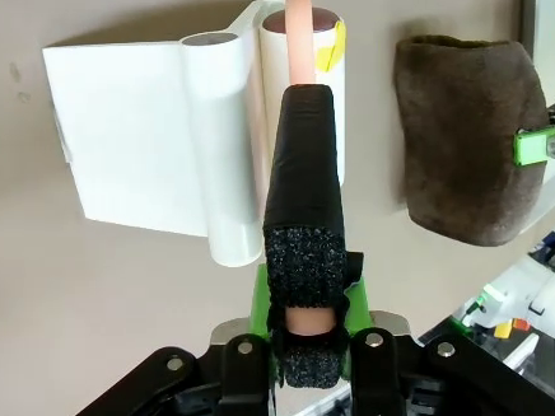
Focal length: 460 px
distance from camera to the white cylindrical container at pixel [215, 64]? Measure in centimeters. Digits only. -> 17.5
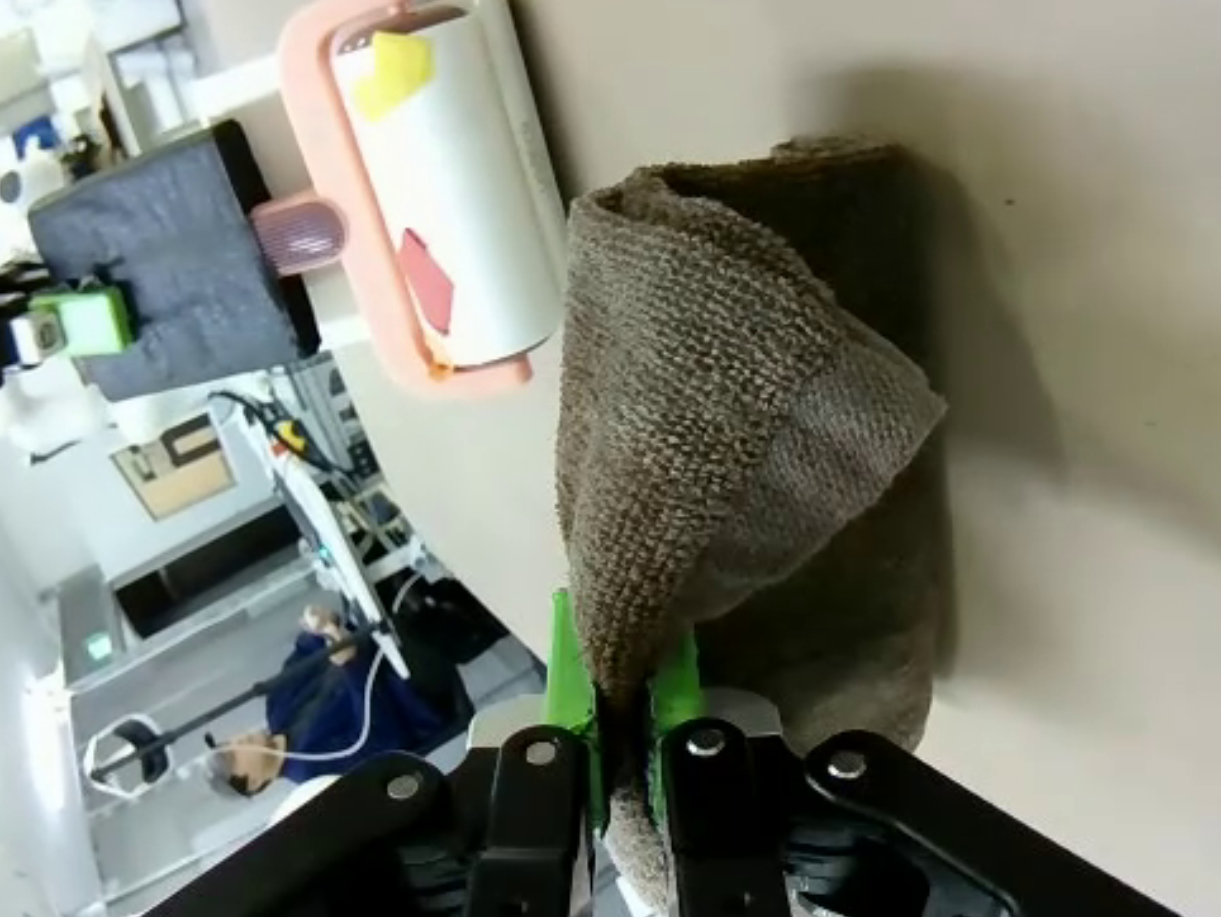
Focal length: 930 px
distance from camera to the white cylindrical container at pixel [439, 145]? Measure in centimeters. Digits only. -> 26.1
